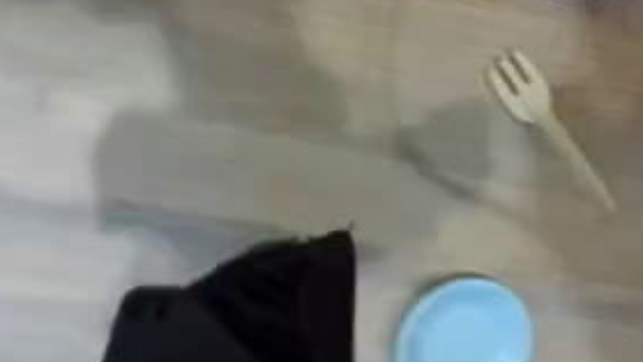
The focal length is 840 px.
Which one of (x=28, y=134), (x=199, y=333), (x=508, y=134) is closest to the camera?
(x=199, y=333)

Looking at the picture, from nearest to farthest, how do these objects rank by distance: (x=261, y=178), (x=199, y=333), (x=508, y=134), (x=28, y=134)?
(x=199, y=333) → (x=28, y=134) → (x=261, y=178) → (x=508, y=134)

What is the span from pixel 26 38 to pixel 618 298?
347 mm

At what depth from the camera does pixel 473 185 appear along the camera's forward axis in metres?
0.446

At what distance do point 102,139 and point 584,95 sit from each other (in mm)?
253

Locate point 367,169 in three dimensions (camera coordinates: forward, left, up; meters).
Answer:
(0.431, -0.024, 0.006)

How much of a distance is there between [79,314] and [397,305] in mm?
162

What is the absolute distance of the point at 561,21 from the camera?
0.441 meters

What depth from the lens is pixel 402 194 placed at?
438mm

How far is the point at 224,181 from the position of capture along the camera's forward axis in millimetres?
414

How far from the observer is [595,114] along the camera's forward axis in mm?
456

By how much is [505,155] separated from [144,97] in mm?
190

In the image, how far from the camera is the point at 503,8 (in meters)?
0.432

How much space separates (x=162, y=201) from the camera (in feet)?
1.343

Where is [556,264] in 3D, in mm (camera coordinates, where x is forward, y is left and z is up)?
(467, -133, -47)

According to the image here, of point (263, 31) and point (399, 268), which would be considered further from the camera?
point (399, 268)

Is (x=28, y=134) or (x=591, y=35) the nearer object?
(x=28, y=134)

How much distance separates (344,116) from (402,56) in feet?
0.138

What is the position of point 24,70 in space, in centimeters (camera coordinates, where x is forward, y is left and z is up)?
(38.4, 13.3, 5.0)

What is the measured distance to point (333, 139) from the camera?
423 millimetres

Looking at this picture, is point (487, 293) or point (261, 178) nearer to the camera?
point (261, 178)

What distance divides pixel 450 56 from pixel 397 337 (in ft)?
0.491

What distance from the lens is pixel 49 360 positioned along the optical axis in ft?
1.347
